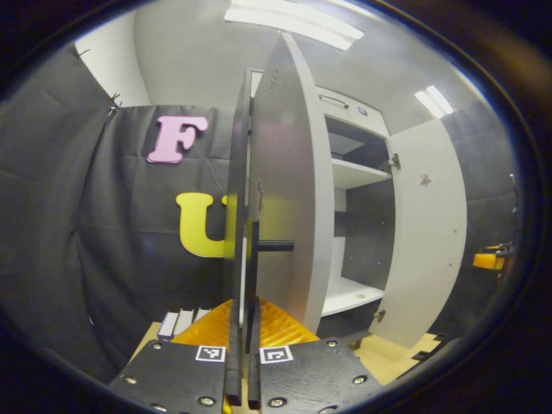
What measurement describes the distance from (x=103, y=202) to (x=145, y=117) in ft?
1.908

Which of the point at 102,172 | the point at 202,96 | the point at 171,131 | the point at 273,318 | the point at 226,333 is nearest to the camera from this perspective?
the point at 226,333

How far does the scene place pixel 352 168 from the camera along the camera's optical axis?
503 millimetres

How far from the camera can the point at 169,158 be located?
740 mm

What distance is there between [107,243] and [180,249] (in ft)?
1.192

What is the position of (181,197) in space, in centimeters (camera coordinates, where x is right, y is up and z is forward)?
(-41.3, 5.0, 73.4)

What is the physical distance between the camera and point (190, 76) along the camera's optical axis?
1.472m

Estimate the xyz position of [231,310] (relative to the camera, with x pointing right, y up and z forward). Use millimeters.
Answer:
(-30, -87, 113)

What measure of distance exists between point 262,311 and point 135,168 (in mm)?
898

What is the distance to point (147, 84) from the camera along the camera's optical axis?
139.2 cm

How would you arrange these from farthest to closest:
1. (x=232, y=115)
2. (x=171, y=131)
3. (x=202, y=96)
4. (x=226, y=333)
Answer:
(x=202, y=96) → (x=232, y=115) → (x=171, y=131) → (x=226, y=333)

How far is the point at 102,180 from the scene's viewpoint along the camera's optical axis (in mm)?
555

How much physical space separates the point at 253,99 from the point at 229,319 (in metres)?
0.474

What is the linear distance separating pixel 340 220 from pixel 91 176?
1.181m

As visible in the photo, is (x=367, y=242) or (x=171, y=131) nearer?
(x=367, y=242)

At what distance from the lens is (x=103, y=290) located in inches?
19.54

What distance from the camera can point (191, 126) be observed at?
2.660 feet

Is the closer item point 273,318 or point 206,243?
point 273,318

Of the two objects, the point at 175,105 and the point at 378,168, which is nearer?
the point at 378,168

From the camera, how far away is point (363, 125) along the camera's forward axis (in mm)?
504

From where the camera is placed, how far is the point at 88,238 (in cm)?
48.6

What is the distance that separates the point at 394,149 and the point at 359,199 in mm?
281

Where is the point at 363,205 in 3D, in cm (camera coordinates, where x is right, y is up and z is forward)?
(35.9, 0.8, 68.8)
